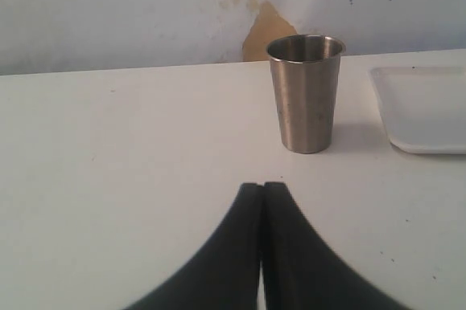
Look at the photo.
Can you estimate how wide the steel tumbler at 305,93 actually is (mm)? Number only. 69
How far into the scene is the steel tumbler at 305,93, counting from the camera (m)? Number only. 0.423
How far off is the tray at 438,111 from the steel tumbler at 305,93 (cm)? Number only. 22.7
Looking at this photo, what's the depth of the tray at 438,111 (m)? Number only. 0.539
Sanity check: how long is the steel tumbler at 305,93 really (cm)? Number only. 14.1
